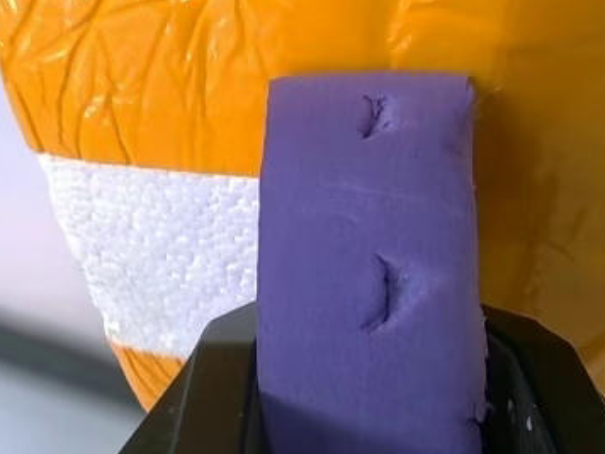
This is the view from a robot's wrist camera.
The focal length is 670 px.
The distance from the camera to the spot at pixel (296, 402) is 7.2 cm.
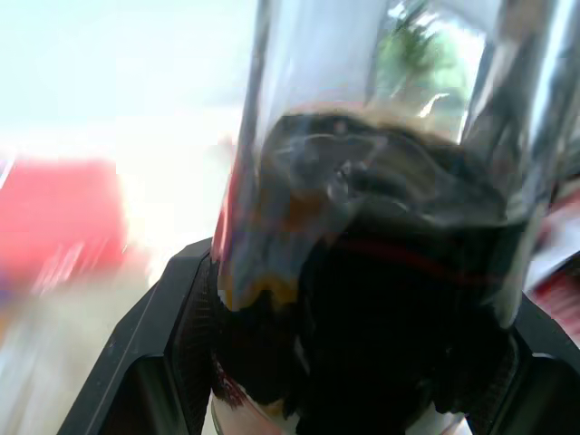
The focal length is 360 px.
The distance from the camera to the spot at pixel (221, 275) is 6.4 cm.
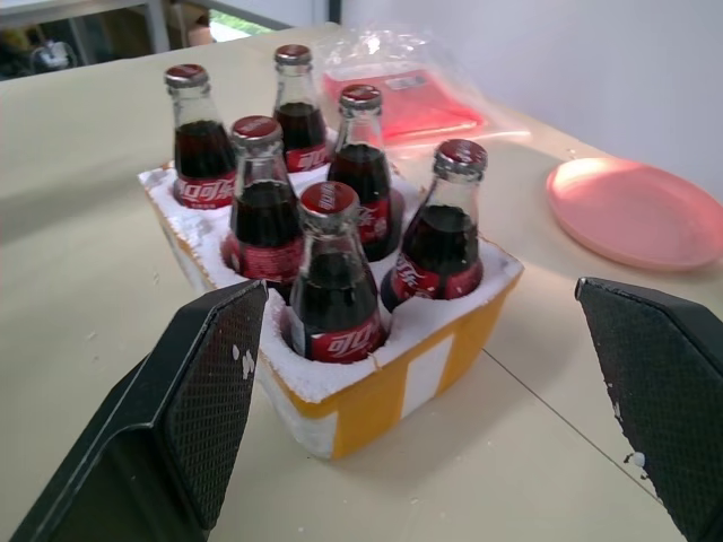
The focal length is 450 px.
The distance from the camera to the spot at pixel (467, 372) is 32.6 cm.
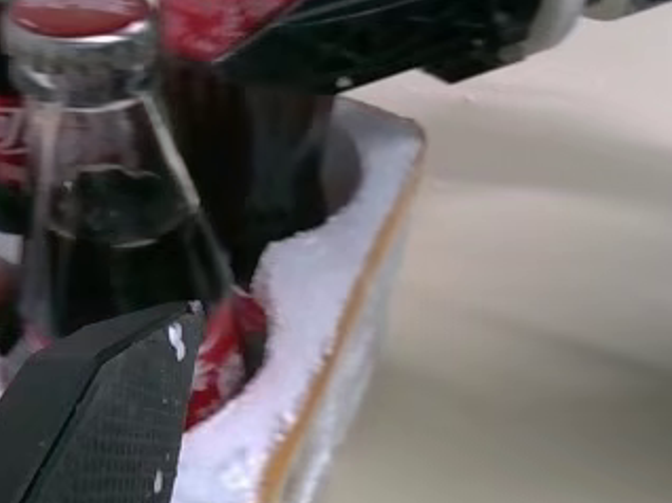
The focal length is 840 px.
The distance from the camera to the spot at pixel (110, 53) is 16.0 cm.
